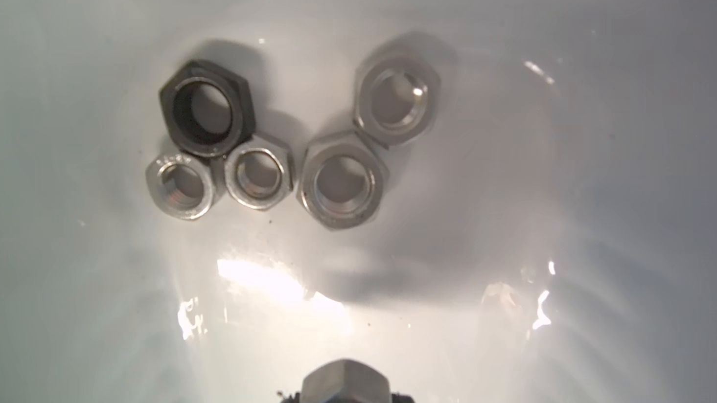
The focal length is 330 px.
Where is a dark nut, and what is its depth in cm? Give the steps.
Pixel: (191, 136)
Endpoints: (164, 117), (251, 98)
Size in the image = √((251 - 164)² + (117 - 98)²) = 89 px
Real size ≈ 2.2 cm
Distance from the camera = focal length · real size / size in the image = 330 · 2.2 / 89 = 8.2 cm
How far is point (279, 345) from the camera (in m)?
0.121
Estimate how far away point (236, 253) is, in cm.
10.7
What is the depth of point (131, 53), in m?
0.081
